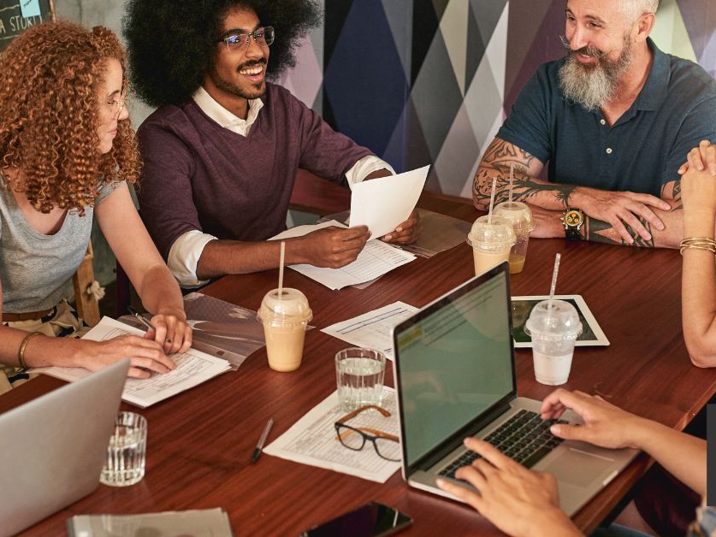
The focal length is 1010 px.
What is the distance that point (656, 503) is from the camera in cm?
198

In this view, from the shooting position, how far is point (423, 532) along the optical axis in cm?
138

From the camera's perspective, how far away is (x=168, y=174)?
2.57 m

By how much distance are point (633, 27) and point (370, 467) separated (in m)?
1.77

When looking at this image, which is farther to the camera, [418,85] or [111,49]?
[418,85]

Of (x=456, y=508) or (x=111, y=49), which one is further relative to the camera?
(x=111, y=49)

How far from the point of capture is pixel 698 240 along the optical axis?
6.64ft

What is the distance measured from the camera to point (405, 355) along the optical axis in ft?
4.70

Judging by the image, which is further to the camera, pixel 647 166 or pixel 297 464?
pixel 647 166

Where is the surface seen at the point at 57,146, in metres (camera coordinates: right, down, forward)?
(-0.62, -0.25, 2.06)

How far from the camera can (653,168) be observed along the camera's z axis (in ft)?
9.26

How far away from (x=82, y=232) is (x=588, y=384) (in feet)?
3.87

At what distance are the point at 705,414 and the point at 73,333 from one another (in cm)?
138

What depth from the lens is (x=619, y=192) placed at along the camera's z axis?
8.59ft

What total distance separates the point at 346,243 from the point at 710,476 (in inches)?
39.0

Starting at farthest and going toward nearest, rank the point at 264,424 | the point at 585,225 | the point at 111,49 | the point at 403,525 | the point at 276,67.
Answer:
the point at 276,67, the point at 585,225, the point at 111,49, the point at 264,424, the point at 403,525

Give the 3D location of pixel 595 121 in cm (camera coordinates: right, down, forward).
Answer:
(67, -41, 287)

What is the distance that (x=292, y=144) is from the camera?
2884 mm

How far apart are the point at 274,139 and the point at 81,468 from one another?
5.24 ft

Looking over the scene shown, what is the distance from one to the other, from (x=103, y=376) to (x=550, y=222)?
154cm

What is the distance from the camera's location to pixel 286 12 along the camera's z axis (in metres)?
3.00

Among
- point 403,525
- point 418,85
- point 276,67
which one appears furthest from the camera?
point 418,85

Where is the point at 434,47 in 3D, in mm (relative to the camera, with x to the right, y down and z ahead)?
(298, -867, 3987)
